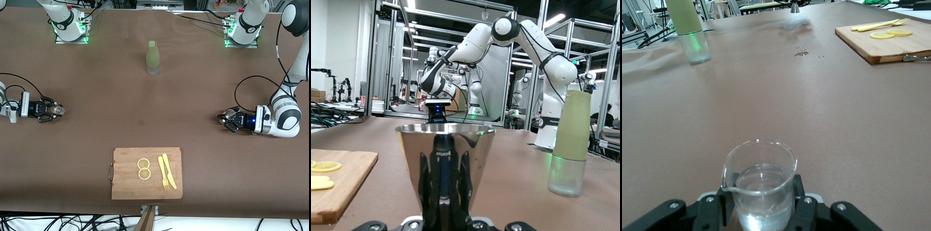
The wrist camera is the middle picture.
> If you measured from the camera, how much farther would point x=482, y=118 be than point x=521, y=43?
1587 mm
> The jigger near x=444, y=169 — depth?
99 mm
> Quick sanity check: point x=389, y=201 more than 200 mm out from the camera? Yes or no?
yes
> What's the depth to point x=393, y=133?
1041 mm
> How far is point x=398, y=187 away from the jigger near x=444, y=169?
384 mm
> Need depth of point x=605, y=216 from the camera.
412 mm
